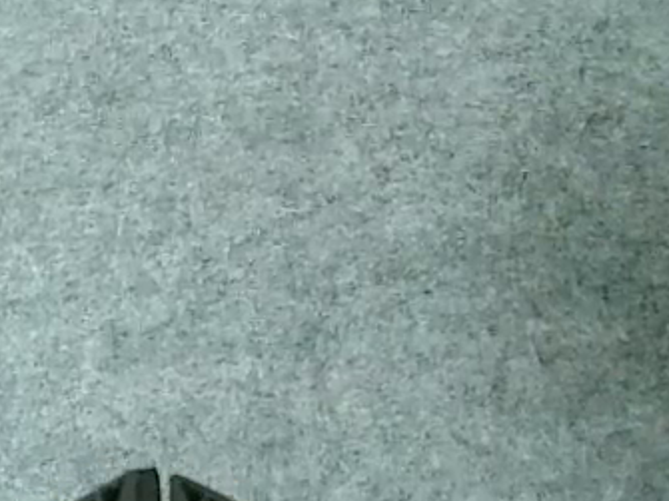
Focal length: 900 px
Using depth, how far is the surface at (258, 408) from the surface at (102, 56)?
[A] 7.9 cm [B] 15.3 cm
B
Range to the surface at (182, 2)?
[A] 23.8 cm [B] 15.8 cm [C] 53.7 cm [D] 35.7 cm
D
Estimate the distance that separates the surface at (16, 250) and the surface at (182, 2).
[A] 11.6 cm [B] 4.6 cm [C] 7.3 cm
A
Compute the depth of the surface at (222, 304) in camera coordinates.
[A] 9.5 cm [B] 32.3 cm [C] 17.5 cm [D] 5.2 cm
B
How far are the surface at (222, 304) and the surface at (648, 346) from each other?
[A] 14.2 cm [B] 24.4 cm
A
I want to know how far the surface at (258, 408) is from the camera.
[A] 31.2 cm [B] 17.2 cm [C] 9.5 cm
A
